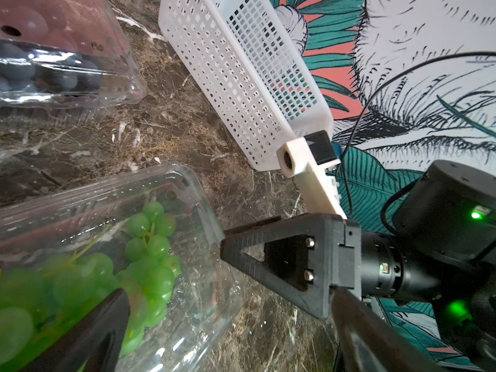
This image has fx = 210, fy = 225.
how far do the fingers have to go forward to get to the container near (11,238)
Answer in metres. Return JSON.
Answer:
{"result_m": 0.047}
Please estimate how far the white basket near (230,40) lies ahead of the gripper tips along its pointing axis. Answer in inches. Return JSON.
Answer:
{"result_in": 8.8}
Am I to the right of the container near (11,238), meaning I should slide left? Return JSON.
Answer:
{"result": true}
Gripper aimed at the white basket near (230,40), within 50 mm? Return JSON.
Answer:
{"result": false}
